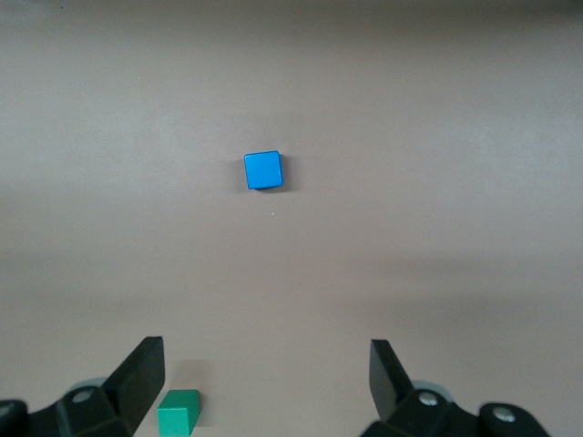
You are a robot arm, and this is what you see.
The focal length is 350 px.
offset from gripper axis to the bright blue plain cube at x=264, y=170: 3 centimeters to the left, 9 centimeters up
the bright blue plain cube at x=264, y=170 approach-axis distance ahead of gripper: 35 centimeters
